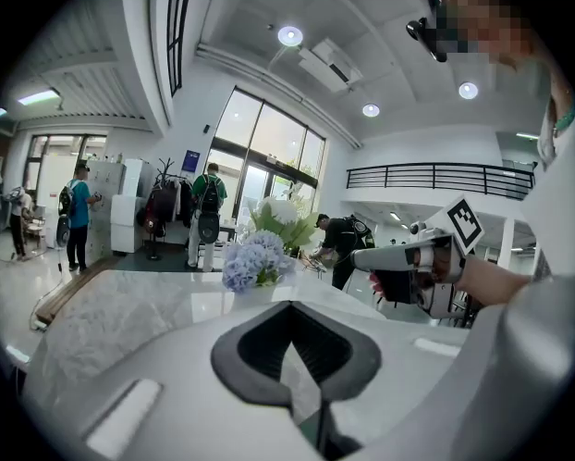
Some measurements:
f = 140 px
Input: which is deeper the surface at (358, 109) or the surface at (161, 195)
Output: the surface at (358, 109)
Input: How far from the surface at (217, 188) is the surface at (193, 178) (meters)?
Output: 1.29 m
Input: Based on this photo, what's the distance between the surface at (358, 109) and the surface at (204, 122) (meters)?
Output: 4.79 m
